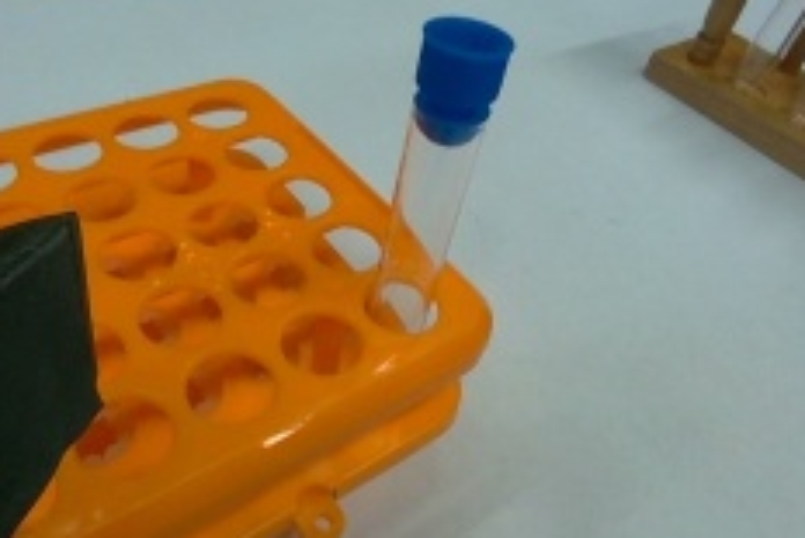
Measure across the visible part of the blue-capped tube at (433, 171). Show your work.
Physical span ≈ 1.5 cm
Endpoints: (401, 162), (471, 183)
Apparent span = √((471 - 401)² + (183 - 162)²) = 73 px
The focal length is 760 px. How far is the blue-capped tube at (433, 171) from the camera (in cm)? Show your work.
Distance = focal length × physical span / apparent span = 760 × 1.5 / 73 = 15.6 cm
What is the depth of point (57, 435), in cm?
8.1
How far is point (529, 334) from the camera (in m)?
0.24
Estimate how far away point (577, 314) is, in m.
0.25
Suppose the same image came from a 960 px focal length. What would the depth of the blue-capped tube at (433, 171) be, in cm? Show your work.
Distance = focal length × physical span / apparent span = 960 × 1.5 / 73 = 19.7 cm
